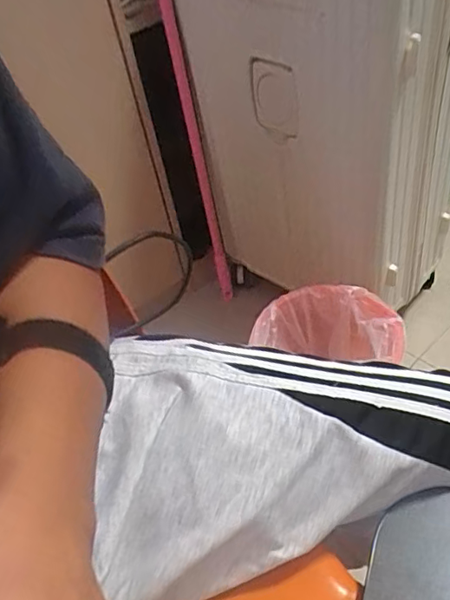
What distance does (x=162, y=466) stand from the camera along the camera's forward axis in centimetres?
35.9

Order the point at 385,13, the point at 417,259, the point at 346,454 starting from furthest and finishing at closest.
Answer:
the point at 417,259
the point at 385,13
the point at 346,454

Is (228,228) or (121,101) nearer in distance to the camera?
(121,101)

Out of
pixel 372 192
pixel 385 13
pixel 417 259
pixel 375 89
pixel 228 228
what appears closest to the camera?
pixel 385 13

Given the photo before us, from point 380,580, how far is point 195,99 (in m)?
0.921

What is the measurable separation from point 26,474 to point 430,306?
106.8cm

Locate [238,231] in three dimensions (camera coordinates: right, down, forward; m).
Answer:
(0.035, -0.139, 1.191)

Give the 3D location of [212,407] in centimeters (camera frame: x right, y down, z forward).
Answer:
(-0.8, 7.5, 37.2)

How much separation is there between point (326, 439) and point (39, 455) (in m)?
0.206

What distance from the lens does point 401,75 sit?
0.799m

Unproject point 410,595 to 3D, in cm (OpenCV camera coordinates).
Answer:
(13.0, 20.8, 34.1)

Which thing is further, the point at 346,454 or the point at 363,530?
the point at 363,530

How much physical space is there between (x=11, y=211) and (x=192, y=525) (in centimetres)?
21.7

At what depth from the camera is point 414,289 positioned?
1.095 meters

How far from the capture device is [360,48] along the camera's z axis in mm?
802

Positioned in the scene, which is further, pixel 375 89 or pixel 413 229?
pixel 413 229

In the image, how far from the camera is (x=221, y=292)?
4.178 feet

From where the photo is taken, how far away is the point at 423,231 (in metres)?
1.023

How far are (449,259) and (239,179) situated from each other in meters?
0.531

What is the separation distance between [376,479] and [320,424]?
0.056 metres

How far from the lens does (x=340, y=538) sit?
1.406 feet

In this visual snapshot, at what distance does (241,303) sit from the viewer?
128.1 centimetres

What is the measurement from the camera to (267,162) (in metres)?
1.022
